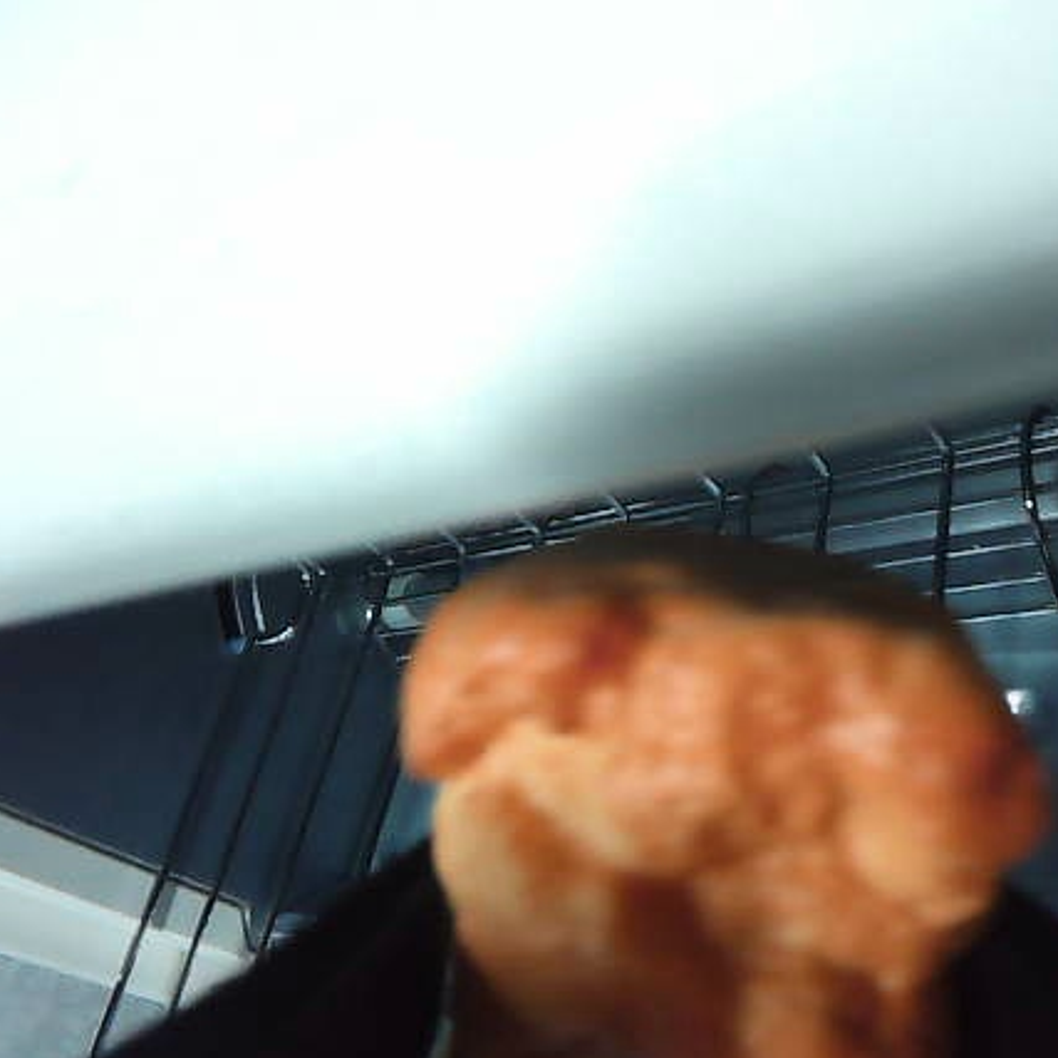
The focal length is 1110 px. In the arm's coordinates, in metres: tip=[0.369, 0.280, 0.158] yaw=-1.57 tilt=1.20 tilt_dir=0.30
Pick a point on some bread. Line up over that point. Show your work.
Bread: pixel (719, 831)
Going straight down, the gripper lands at: (683, 859)
Error right in the image ≈ 0.025 m
Error up in the image ≈ -0.018 m, after correcting for the viewing angle (in raw pixels, the point is above the landing spot)
Image right, in the arm's axes = (cos(yaw), sin(yaw)) = (cos(-1.57), sin(-1.57)) = (0.001, -1.000)
Image up, in the arm's axes = (-sin(yaw), cos(yaw)) = (1.000, 0.001)
Move = error right × image right + error up × image up = 0.025 × (0.001, -1.000) + (-0.018) × (1.000, 0.001) = (-0.018, -0.025) m
New position = tip + move = (0.369, 0.280) + (-0.018, -0.025) = (0.351, 0.255) m
Distance to move = √((-0.018)² + (-0.025)²) = 0.031 m
Lined up before the move (within 0.02 m)? 0.031 ≥ 0.02, so no
